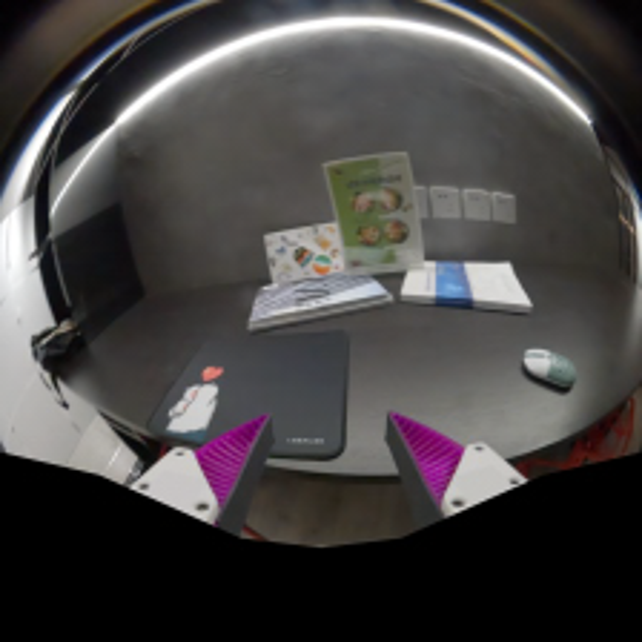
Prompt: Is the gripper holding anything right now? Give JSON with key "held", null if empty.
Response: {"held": null}

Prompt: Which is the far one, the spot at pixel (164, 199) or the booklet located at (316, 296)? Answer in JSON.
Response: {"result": "spot at pixel (164, 199)"}

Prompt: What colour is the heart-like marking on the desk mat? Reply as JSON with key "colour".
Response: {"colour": "red"}

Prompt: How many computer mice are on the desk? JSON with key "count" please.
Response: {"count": 1}

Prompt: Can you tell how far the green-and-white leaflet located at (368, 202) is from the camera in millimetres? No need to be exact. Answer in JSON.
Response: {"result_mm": 562}

